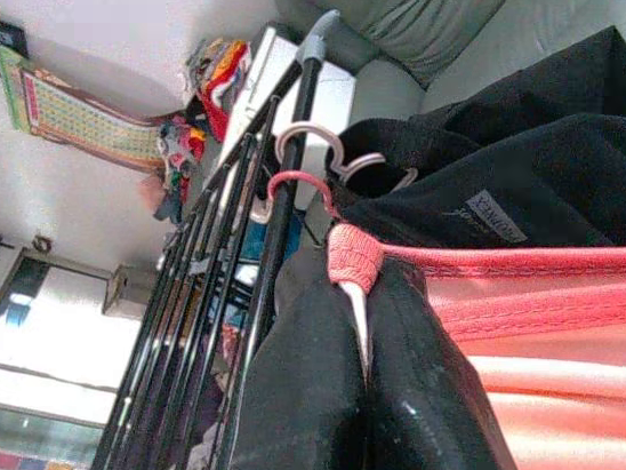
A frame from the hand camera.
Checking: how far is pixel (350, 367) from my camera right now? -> 6.2 cm
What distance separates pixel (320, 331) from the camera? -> 6.6 cm
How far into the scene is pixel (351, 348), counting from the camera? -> 6.4 cm
